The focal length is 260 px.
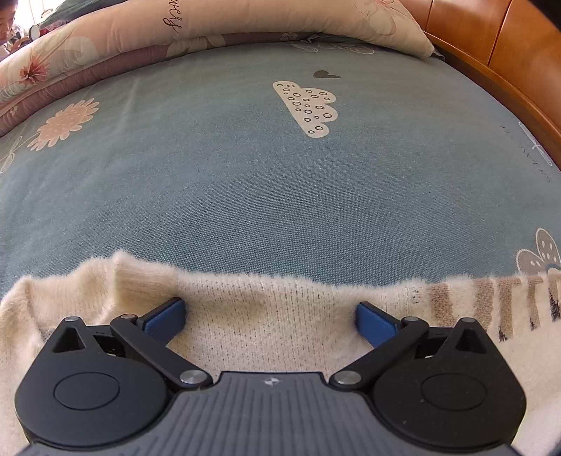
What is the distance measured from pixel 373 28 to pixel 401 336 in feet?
1.95

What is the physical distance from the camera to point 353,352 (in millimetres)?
122

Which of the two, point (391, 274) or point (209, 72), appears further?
point (209, 72)

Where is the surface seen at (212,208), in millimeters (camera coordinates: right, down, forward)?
(-43, -24, 185)

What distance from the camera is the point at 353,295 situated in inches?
5.22

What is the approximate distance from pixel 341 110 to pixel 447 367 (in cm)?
27.8

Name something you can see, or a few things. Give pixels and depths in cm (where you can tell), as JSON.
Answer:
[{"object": "rolled floral quilt", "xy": [175, 35], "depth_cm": 34.8}, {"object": "collar", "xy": [133, 277], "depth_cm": 12.2}, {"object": "blue-grey bedsheet", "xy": [245, 168], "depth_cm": 20.7}, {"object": "wooden headboard", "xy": [508, 46]}]

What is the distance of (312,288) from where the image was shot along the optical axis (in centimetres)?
13.2

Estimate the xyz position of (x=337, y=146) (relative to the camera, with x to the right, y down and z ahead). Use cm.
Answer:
(6.0, -8.7, 22.3)

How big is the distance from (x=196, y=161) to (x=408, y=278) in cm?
19.1

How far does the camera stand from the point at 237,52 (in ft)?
1.28

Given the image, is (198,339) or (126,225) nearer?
(198,339)

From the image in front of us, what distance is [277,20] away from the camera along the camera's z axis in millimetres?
362

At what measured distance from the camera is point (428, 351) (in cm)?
7.7

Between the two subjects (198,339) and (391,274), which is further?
(391,274)

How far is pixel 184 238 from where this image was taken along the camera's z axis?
6.73 inches

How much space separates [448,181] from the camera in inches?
8.02

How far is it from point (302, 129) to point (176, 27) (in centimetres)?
35.4
